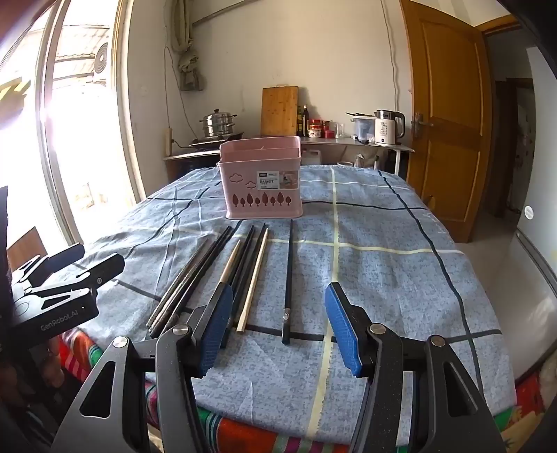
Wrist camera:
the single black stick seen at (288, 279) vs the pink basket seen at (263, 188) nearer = the single black stick
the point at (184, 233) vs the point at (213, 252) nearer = the point at (213, 252)
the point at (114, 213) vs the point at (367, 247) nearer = the point at (367, 247)
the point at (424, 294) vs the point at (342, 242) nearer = the point at (424, 294)
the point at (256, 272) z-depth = 10.4 in
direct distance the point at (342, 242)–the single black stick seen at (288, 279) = 4.2 in
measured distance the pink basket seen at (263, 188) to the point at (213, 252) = 5.6 in
